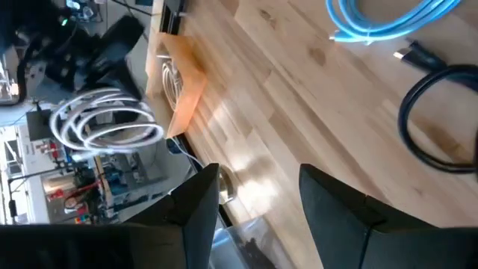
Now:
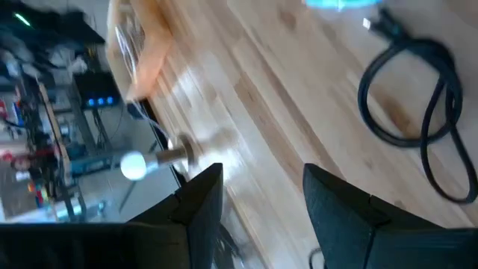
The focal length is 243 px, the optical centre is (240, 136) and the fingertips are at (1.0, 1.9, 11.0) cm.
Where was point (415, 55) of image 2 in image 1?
[456, 83]
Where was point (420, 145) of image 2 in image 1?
[475, 169]
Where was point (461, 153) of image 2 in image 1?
out of view
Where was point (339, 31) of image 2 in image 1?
[370, 63]
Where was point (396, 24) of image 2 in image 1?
[431, 55]
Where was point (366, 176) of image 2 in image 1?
[417, 203]
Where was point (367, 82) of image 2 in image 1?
[407, 107]
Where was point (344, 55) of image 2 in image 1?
[378, 86]
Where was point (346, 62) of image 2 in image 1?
[382, 92]
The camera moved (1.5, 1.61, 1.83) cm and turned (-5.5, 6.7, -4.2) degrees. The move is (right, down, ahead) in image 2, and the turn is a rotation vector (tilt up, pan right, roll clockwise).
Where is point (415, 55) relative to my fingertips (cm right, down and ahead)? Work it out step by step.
In image 1: (456, 83)
Lens distortion: small
Corrected for the turn = (456, 83) rotated by (5.5, -6.7, 4.2) degrees = (417, 78)
Shift in y = 78 - 55 = 23 px
Pixels from centre = 78 - 136 = -58 px
Depth = (focal length * move down - pixels from centre * move ahead) / shift = (243 * 1.61 - (-58) * 1.83) / 23 = (391.23 - (-106.14)) / 23 = 497.37 / 23 = 21.6 cm
Right of the camera ~ 15.8 cm
Down from the camera ~ -7.3 cm
Offset = (right, down, depth) - fingertips = (15.8, -7.3, 21.6) - (1.0, 1.9, 11.0) = (14.8, -9.2, 10.6) cm
If I closed now, would that point be between the fingertips? no
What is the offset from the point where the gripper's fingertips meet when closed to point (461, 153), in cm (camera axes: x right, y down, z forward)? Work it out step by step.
In image 1: out of view, so can't triangulate
Depth by eye ~ 22.0 cm
Right of the camera ~ 20.3 cm
Down from the camera ~ 1.6 cm
Offset = (right, down, depth) - fingertips = (20.3, 1.6, 22.0) - (1.0, 1.9, 11.0) = (19.3, -0.3, 11.0) cm
If I closed now, would that point be between the fingertips? no
